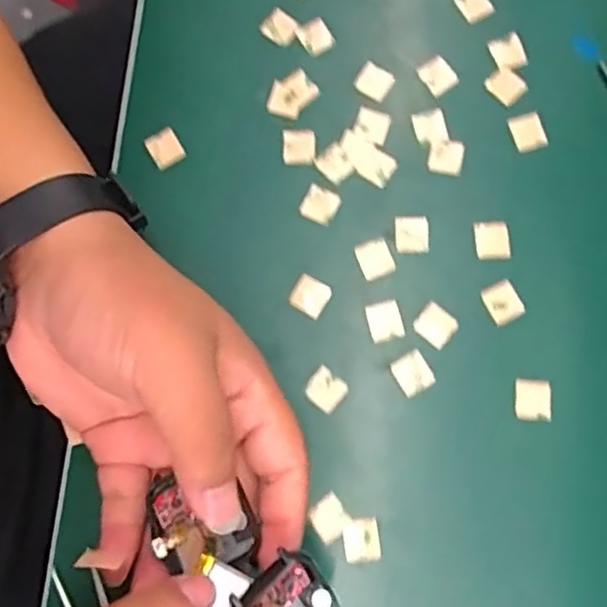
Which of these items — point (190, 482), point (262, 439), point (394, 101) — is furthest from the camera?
point (394, 101)

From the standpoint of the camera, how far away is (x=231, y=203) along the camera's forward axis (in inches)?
13.25

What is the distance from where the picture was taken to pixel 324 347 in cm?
31.8

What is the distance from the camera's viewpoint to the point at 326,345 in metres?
0.318

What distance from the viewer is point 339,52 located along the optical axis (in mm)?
351

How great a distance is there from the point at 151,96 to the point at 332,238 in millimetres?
120

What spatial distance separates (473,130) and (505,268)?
0.239 ft

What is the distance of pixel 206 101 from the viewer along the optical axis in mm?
350

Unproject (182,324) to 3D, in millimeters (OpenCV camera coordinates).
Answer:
(-42, 7, 235)

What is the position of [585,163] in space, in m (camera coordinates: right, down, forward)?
(0.138, -0.068, 0.331)

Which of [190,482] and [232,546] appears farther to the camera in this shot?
[232,546]

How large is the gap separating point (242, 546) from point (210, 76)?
23.4 centimetres

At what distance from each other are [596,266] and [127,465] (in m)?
0.233

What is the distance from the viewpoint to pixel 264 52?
35.6cm

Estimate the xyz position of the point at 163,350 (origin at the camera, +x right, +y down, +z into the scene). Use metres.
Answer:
(-0.047, 0.016, 0.225)

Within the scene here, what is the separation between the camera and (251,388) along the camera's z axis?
255mm

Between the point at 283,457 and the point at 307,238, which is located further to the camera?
the point at 307,238

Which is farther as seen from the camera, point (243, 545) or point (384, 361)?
point (384, 361)

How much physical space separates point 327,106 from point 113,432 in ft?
0.622

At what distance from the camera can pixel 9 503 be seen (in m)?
0.366

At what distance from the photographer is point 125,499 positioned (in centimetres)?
27.0

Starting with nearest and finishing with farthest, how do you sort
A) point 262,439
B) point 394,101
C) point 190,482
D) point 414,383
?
point 190,482
point 262,439
point 414,383
point 394,101

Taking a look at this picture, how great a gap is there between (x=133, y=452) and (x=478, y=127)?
0.226 meters
